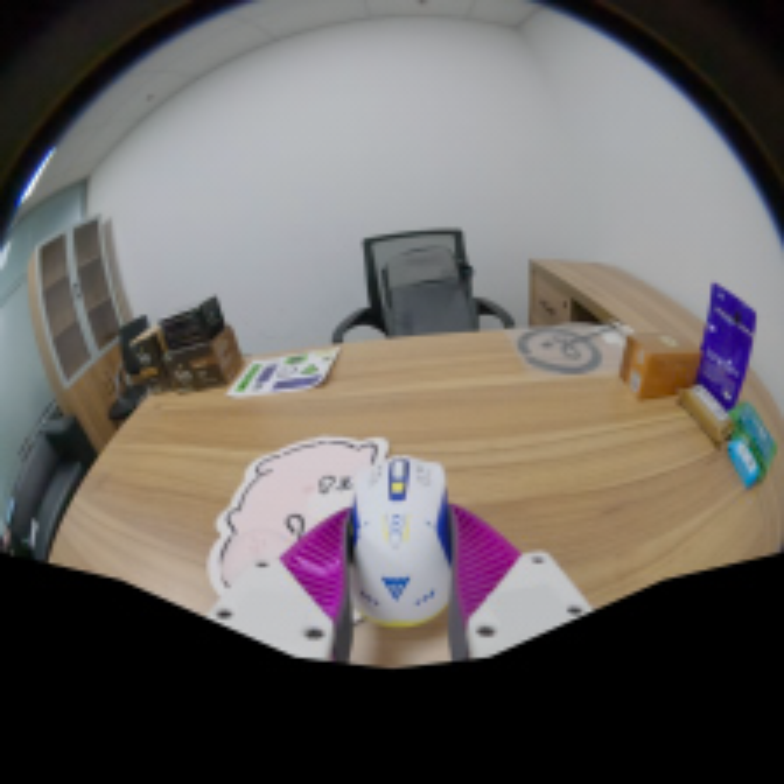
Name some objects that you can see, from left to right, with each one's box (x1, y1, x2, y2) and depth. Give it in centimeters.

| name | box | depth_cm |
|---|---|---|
| brown cardboard box | [130, 326, 172, 396] | 51.6 |
| brown cardboard box | [164, 326, 242, 392] | 52.3 |
| pink mouse pad | [206, 438, 388, 595] | 30.0 |
| white green printed card | [228, 346, 340, 399] | 54.2 |
| black office chair | [332, 231, 514, 343] | 107.0 |
| wooden cabinet | [528, 259, 616, 326] | 95.5 |

